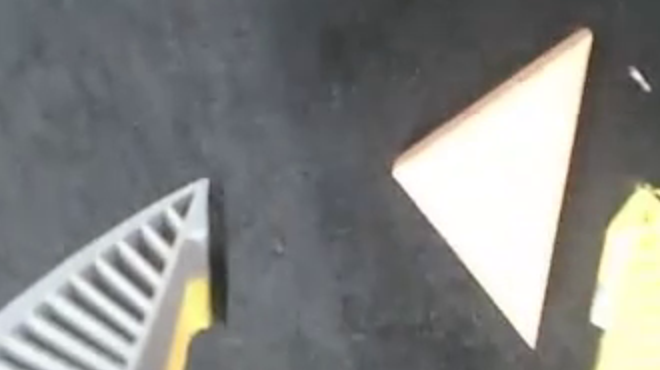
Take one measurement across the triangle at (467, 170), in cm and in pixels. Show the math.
Real size ≈ 2.5 cm
Endpoints: (398, 158), (565, 189)
Size in the image = √((565 − 398)² + (189 − 158)²) = 170 px
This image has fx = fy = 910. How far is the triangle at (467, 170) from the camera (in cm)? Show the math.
Distance from the camera = focal length × real size / size in the image = 910 × 2.5 / 170 = 13.4 cm
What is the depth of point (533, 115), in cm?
13.5
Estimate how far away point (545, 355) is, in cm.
14.8
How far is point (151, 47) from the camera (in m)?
0.145
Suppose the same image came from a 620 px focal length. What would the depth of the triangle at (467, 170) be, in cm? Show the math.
Distance from the camera = focal length × real size / size in the image = 620 × 2.5 / 170 = 9.1 cm
